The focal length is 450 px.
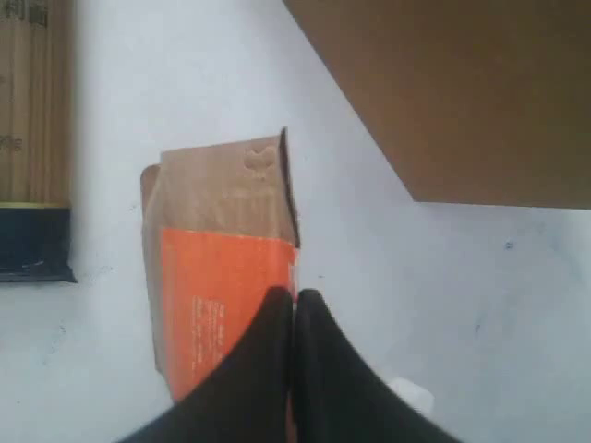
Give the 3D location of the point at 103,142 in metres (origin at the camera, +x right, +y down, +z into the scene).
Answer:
(-0.106, -0.033, 0.254)

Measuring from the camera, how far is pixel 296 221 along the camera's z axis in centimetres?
29.6

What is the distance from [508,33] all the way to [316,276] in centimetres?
18.4

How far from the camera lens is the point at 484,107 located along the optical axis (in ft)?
0.704

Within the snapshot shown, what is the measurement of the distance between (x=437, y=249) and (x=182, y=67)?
220 mm

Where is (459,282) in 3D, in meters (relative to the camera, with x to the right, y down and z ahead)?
(0.126, 0.062, 0.350)

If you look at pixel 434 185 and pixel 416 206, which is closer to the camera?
pixel 434 185

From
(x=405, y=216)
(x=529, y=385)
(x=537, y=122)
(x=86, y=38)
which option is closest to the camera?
(x=537, y=122)

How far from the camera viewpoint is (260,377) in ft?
0.249

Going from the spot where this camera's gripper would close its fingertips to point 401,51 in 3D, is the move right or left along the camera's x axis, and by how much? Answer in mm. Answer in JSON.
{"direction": "right", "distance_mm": 55}

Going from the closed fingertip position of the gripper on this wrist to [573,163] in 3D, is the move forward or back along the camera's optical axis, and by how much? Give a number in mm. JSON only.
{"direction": "forward", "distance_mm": 76}

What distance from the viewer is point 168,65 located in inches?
10.50

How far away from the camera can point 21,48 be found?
0.719ft

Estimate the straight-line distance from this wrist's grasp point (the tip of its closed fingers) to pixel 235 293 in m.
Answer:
0.020

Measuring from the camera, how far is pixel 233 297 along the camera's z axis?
0.131 m

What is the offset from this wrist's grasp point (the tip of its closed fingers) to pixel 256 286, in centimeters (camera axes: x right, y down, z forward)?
(-1.0, -0.8, 0.6)

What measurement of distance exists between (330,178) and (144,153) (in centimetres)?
12.0

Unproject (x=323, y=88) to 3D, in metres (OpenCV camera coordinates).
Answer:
(0.020, -0.076, 0.304)

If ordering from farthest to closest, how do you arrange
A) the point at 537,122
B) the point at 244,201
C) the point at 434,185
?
1. the point at 434,185
2. the point at 537,122
3. the point at 244,201

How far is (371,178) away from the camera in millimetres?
320

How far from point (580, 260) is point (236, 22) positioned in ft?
1.136

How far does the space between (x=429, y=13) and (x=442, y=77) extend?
32mm

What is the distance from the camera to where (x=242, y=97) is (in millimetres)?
284

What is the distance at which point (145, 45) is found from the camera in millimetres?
262

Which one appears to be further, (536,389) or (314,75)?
(536,389)

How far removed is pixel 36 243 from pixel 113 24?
0.125 m

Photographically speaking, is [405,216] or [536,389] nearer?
[405,216]
